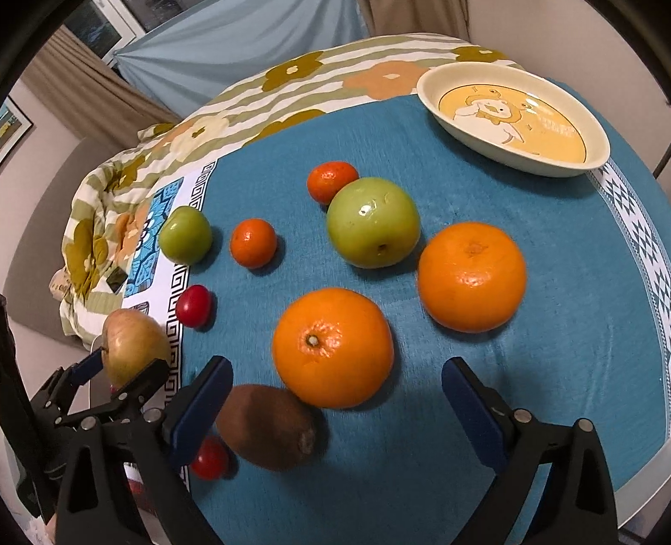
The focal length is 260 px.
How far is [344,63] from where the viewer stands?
0.715m

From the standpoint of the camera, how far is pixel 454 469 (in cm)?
10.0

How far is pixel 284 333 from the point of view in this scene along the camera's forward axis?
12.2cm

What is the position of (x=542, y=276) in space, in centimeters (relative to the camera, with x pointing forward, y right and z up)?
(12.9, 13.3, -0.1)

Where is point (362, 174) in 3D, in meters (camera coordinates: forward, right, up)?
(0.208, 0.023, 0.083)

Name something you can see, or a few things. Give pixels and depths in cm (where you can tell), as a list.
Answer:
- oval cream dish (591, 161)
- smaller green apple (185, 235): 19.2 cm
- brown kiwi (267, 427): 11.1 cm
- blue tablecloth (527, 380): 10.9 cm

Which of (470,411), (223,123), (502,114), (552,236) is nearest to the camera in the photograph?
(470,411)

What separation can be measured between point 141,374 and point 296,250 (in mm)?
145

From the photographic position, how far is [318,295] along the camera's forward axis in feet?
0.420

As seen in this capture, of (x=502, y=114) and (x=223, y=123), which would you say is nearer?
(x=502, y=114)

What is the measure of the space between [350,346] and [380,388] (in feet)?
0.152

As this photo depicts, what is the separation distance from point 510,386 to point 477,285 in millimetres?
68

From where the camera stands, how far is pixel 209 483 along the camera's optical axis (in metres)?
0.131

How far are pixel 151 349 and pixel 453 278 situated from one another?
0.681 ft

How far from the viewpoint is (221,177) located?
0.280 m

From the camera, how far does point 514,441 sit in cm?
5.1

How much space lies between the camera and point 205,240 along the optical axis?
209mm

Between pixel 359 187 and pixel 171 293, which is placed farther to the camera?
pixel 171 293
